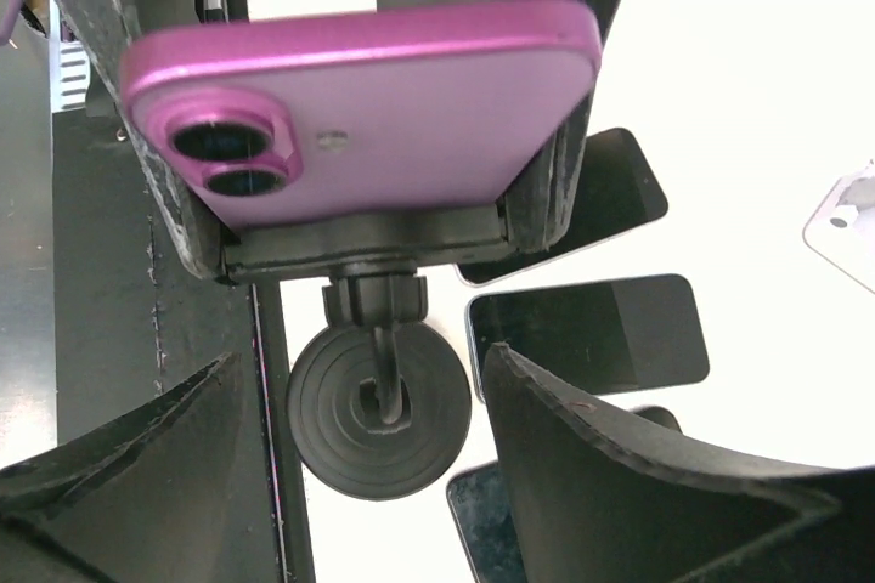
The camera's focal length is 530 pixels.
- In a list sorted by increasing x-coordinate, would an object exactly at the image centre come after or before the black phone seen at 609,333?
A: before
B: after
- A: before
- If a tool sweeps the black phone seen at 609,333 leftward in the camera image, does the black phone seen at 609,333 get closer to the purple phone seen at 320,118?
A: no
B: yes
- B: yes
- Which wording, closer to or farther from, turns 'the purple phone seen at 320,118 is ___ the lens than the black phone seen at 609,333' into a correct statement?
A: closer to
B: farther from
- A: closer to
